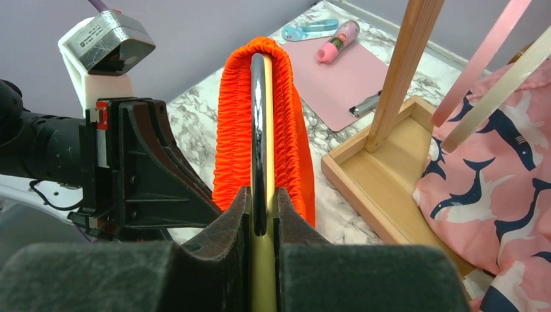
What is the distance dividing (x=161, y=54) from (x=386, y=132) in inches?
21.22

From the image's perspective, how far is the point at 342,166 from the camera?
0.551 metres

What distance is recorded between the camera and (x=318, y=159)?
573 mm

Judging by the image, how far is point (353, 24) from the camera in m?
0.687

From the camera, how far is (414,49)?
0.355 metres

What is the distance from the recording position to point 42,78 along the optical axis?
0.548 metres

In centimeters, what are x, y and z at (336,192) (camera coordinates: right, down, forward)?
(11.2, 6.7, 53.4)

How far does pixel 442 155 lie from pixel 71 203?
0.612m

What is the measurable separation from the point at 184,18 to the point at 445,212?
2.183 ft

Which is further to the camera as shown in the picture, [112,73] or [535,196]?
[535,196]

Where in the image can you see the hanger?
(268, 129)

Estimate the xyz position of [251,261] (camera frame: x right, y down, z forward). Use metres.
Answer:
(-0.010, 0.041, 0.111)

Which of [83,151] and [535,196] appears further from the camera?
[535,196]

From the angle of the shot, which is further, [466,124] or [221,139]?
[221,139]

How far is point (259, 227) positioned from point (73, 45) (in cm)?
18.1

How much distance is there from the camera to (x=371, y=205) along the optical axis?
18.15 inches

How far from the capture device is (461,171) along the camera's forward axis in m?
0.472

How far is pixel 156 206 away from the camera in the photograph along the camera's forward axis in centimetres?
23.1

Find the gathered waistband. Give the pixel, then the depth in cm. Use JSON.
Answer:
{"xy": [231, 124], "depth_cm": 22.7}
